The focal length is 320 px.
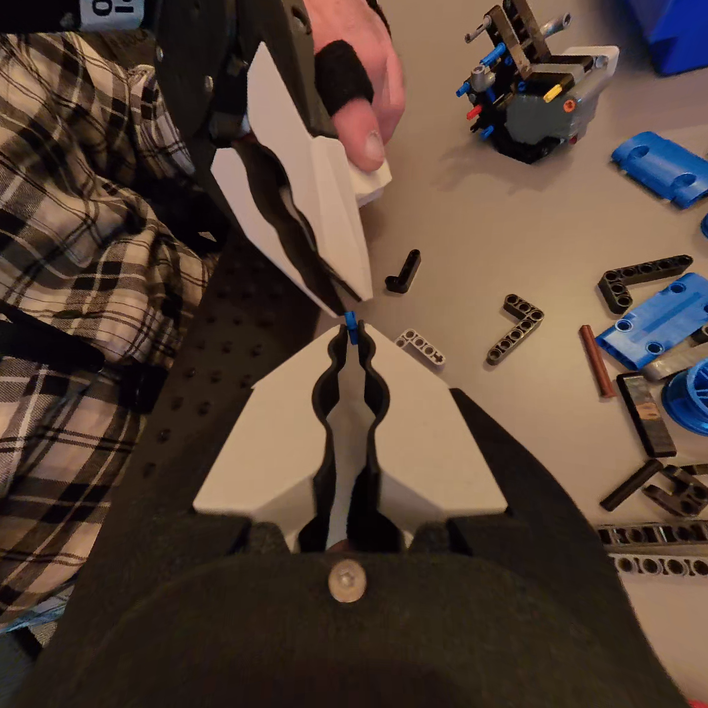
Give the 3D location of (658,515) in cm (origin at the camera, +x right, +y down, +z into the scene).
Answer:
(12.8, 6.8, 13.6)

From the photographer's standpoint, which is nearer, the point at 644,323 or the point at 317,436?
the point at 317,436

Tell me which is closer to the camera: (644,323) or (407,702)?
(407,702)

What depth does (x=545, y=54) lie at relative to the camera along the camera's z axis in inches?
7.81

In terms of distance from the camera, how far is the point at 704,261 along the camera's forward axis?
170 millimetres

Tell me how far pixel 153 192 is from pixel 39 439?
27.6cm

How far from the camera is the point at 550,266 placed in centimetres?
19.5

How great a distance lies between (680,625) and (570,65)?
0.901 ft

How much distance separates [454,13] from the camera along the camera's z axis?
333 millimetres

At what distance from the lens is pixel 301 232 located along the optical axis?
0.521ft

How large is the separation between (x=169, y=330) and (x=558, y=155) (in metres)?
0.302

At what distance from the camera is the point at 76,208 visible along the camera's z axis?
21.3 centimetres

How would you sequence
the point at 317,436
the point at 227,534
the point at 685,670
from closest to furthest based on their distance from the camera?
the point at 227,534
the point at 317,436
the point at 685,670

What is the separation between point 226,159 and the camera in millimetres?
156

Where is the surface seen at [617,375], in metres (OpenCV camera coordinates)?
(0.131, 0.011, 0.161)

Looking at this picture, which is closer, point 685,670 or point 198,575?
point 198,575

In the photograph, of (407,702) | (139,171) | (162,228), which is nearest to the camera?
(407,702)

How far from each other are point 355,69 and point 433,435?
14.5cm

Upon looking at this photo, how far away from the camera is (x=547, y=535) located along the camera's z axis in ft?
0.194

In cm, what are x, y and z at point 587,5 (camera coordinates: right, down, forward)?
(19.7, -29.4, 27.8)

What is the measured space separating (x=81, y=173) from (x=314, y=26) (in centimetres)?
20.4

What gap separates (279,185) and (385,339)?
0.342 feet

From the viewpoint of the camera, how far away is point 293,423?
3.23 inches
